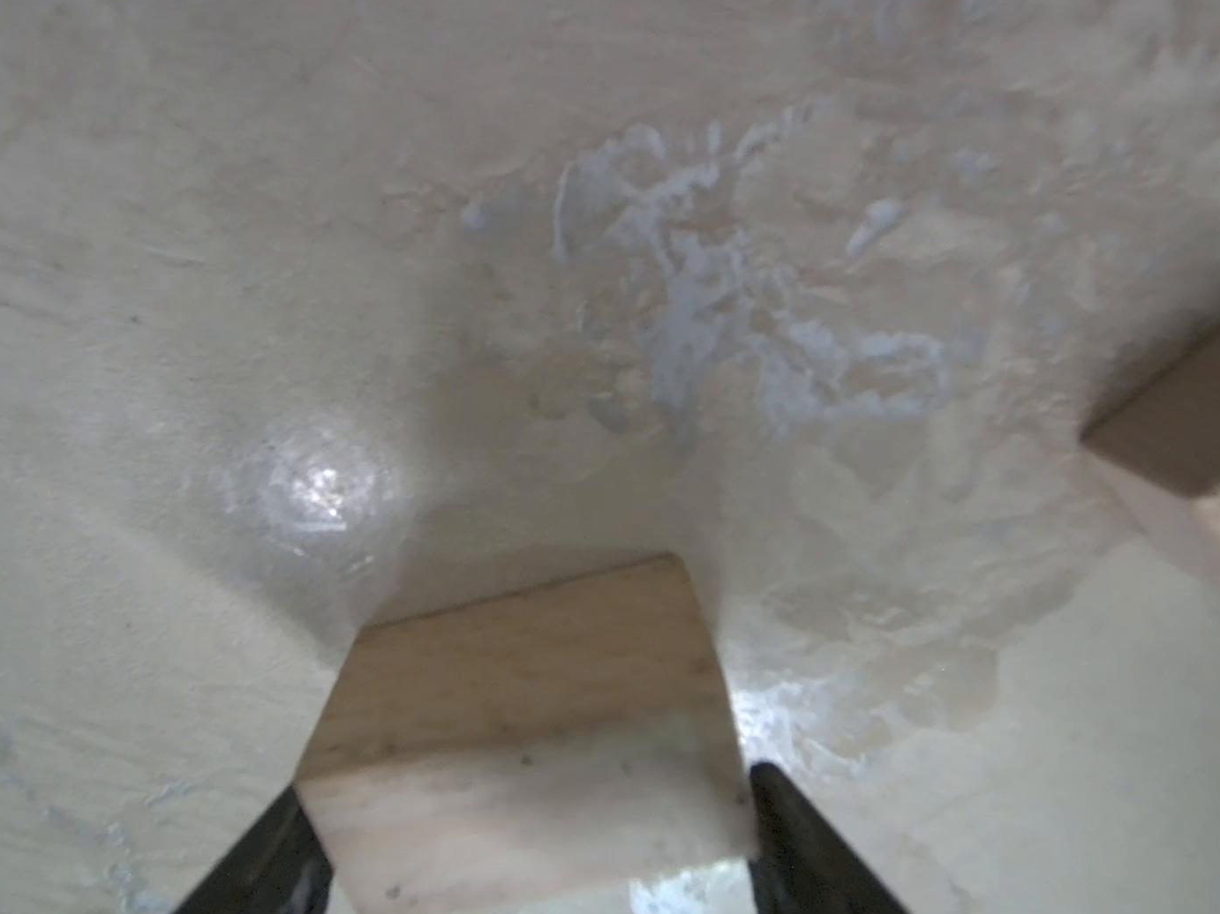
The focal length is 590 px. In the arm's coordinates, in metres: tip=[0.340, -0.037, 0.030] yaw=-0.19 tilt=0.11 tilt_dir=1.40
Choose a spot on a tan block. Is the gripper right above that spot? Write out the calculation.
Tan block: at (517, 694)
Spot straight below the gripper: (538, 742)
Gap right in the image ≈ -0.003 m
Gap up in the image ≈ 0.017 m
Image right, in the arm's axes = (cos(yaw), sin(yaw)) = (cos(-0.19), sin(-0.19)) = (0.982, -0.189)
Image up, in the arm's axes = (-sin(yaw), cos(yaw)) = (0.189, 0.982)
Move = gap right × image right + gap up × image up = -0.003 × (0.982, -0.189) + 0.017 × (0.189, 0.982) = (0.000, 0.017) m
Target = tip + move = (0.340, -0.037) + (0.000, 0.017) = (0.340, -0.020) m
Length of the move = √(0.000² + 0.017²) = 0.017 m
Lined up (within 0.02 m)? 0.017 < 0.02, so yes
